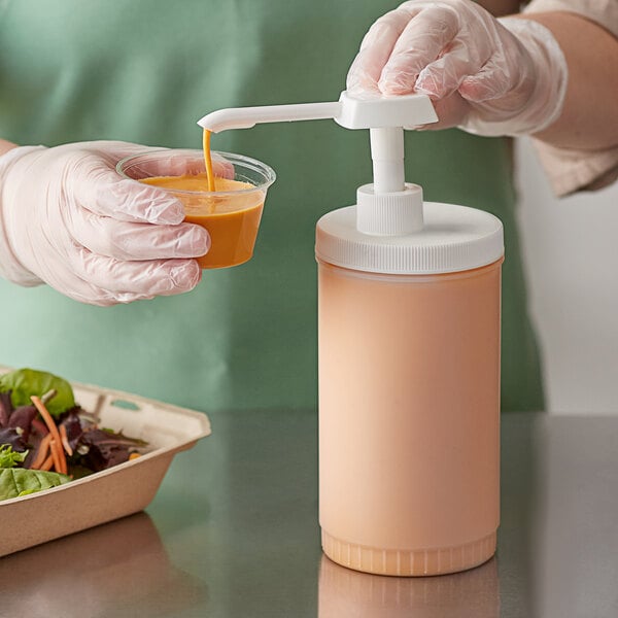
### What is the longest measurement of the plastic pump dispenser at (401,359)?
Best guess, 247 millimetres.

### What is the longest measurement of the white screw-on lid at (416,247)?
Best guess, 95 millimetres.

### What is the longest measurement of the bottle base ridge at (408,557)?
Best guess, 89 millimetres.

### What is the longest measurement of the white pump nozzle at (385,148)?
Best guess, 109 millimetres.

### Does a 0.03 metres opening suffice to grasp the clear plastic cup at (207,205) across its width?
no

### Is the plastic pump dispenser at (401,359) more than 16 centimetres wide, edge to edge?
no

